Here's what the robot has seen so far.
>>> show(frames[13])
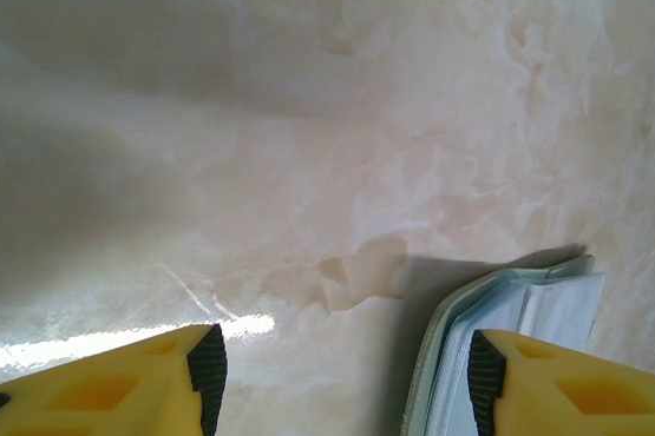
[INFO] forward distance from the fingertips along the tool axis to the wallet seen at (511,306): 9.2cm.
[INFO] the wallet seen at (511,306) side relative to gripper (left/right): Right.
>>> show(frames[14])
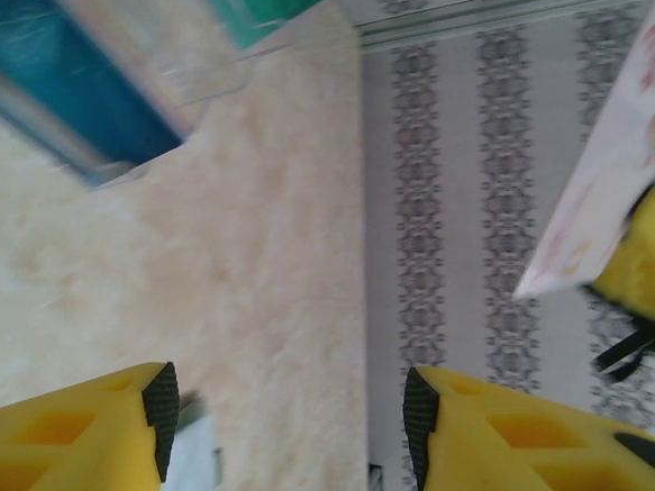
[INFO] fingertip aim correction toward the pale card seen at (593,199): 8.9cm to the right; 2.2cm up.
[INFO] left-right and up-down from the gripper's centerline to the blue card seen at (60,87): 9.1cm to the left; 4.5cm up.
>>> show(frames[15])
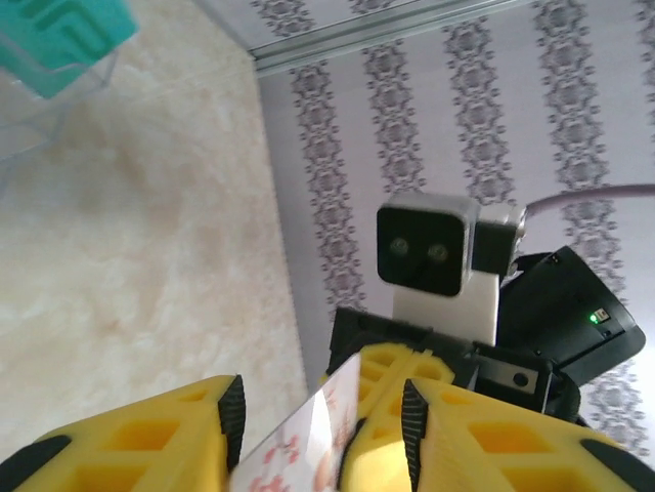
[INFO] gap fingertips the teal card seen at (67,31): 17.8cm.
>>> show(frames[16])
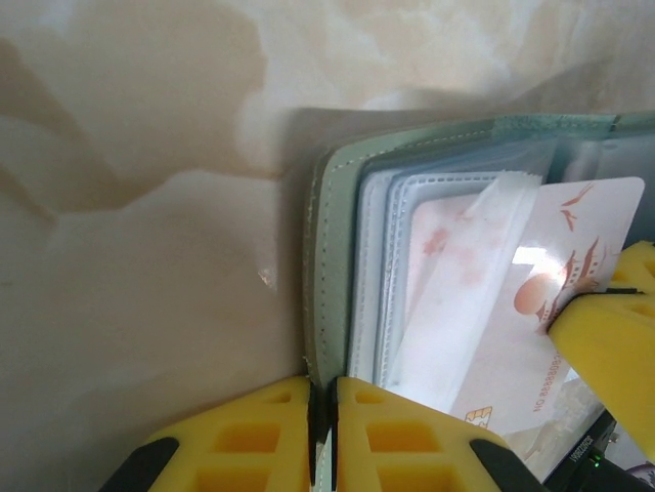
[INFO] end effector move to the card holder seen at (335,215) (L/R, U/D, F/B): 0.2cm to the right; 4.5cm up; 0.1cm back.
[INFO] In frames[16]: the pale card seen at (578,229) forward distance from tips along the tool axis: 2.2cm.
